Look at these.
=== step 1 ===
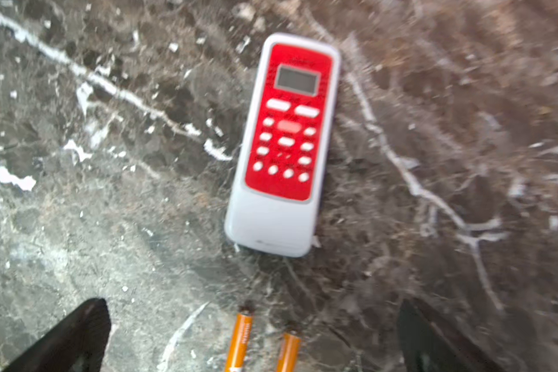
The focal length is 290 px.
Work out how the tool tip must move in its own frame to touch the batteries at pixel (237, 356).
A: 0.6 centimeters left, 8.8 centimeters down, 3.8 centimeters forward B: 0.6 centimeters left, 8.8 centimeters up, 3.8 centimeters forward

A: 0.6 centimeters left, 8.8 centimeters down, 3.8 centimeters forward

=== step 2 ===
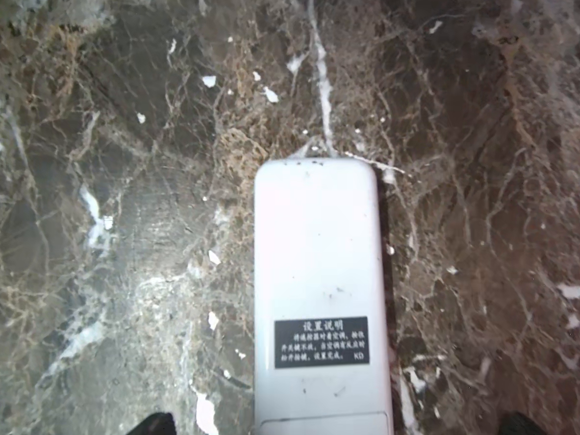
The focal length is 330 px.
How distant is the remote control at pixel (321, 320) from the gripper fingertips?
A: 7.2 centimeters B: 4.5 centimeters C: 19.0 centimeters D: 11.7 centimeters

B: 4.5 centimeters

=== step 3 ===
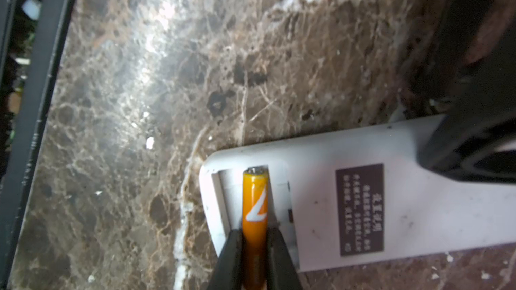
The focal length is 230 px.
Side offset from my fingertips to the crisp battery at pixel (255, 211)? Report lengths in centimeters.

0.2 centimeters right

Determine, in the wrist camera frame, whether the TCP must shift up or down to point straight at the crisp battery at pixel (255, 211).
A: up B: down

A: up

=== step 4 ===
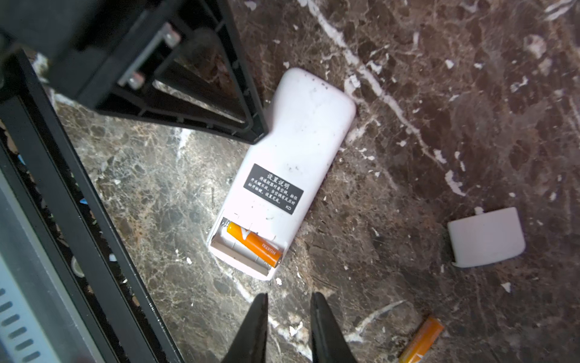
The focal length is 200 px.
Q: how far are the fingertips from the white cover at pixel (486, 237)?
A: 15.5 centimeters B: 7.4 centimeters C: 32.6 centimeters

A: 15.5 centimeters

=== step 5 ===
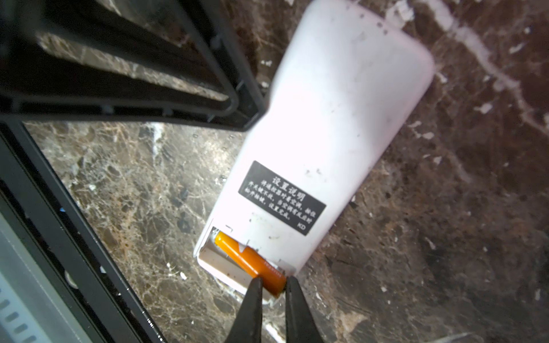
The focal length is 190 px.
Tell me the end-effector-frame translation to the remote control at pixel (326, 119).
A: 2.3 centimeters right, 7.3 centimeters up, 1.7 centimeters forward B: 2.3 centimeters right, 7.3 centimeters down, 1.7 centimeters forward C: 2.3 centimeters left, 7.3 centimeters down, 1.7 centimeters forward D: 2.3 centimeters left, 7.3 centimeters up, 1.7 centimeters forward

A: 2.3 centimeters right, 7.3 centimeters up, 1.7 centimeters forward

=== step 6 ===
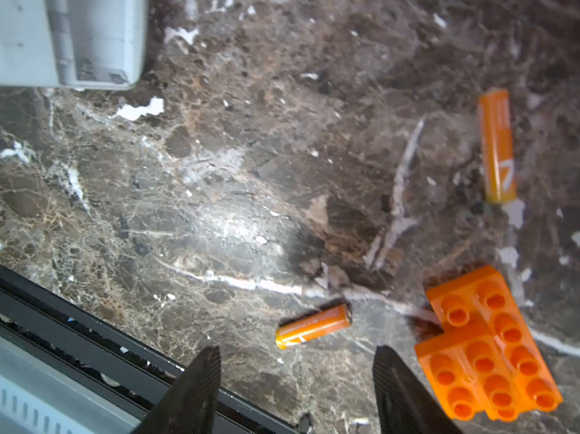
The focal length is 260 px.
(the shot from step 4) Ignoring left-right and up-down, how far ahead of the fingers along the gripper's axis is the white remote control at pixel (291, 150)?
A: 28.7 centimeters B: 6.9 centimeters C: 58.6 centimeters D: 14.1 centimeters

B: 6.9 centimeters

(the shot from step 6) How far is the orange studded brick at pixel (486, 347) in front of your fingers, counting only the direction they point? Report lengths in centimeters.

1.1 centimeters

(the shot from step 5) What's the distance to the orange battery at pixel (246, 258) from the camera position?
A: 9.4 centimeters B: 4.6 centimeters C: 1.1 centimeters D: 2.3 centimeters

A: 9.4 centimeters

